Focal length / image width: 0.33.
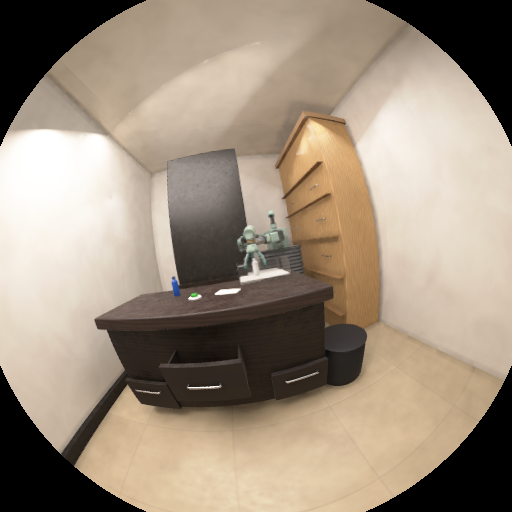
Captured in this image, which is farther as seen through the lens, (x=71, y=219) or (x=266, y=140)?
(x=266, y=140)

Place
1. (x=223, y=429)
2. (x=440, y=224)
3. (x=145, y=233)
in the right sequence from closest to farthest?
(x=223, y=429)
(x=440, y=224)
(x=145, y=233)

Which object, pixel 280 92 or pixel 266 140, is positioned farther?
pixel 266 140

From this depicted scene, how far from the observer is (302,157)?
164.7 cm

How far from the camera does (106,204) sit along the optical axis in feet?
3.869

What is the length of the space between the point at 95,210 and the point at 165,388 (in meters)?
1.577

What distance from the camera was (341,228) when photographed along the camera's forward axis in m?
1.304

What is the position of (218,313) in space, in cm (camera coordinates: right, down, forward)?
(-15.6, 23.9, 65.8)

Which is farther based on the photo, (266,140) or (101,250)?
(266,140)

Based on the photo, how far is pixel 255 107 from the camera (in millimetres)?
1337

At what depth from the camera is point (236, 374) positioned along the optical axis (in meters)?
0.537

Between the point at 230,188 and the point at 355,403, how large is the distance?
200.7cm

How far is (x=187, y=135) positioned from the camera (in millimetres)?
1603

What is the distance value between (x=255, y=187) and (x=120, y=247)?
2.076 m

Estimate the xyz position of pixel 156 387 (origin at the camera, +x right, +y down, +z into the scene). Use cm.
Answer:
(-56.3, 74.4, 62.2)

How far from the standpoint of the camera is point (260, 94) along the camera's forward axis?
3.724ft

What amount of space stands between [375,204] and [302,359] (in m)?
1.514

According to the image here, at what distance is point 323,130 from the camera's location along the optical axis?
49.53 inches

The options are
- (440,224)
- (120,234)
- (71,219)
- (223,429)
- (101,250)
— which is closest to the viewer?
(223,429)

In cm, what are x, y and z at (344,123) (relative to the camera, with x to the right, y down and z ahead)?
(99.4, -148.9, 128.0)

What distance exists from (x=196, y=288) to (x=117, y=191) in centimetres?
152.7

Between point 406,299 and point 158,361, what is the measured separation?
1933 millimetres

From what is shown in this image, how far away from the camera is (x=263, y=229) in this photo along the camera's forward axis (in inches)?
99.68
